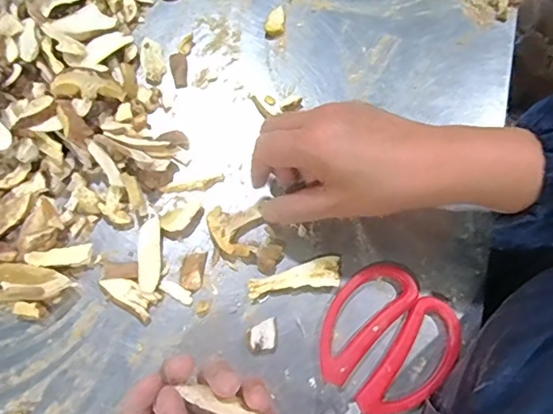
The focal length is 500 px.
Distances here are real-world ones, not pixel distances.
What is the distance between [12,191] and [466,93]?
1.272 feet

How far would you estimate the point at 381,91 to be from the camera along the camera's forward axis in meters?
0.44

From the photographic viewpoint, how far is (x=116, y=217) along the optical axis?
1.273 ft

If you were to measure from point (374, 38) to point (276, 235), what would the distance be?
0.701 ft

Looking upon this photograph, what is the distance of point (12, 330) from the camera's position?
36.3 centimetres

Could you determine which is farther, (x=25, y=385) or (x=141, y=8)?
(x=141, y=8)

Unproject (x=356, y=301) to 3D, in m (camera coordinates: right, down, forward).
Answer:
(0.061, 0.071, 0.375)

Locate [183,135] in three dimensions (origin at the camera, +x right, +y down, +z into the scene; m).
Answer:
(-0.078, -0.060, 0.417)

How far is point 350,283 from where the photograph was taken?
376mm

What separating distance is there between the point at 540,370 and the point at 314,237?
0.19 m

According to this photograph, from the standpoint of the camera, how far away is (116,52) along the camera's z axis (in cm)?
43.5

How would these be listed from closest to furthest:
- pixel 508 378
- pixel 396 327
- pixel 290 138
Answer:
1. pixel 508 378
2. pixel 290 138
3. pixel 396 327

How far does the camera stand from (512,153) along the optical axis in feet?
1.01

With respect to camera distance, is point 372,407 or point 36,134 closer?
point 372,407

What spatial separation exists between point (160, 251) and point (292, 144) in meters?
0.14

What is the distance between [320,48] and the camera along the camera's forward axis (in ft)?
1.50

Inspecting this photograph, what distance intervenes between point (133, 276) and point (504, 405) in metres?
0.26

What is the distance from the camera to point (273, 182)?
406 millimetres

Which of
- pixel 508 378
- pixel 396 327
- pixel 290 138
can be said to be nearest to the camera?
pixel 508 378

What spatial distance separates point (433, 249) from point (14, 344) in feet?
1.06

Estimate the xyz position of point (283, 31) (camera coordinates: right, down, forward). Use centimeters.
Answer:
(0.6, -16.2, 45.7)

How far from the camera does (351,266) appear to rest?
389 millimetres

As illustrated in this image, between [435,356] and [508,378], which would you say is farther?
[435,356]
